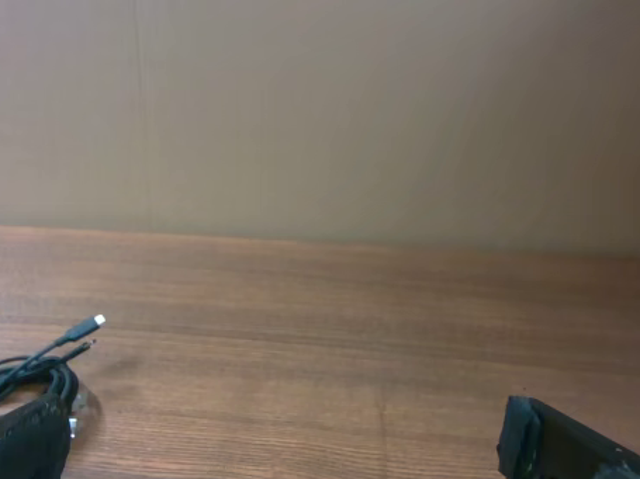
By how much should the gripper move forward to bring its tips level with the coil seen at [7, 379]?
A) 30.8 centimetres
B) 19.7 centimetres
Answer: B
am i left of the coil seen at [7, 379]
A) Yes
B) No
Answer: B
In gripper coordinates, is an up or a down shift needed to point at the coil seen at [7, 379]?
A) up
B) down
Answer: B
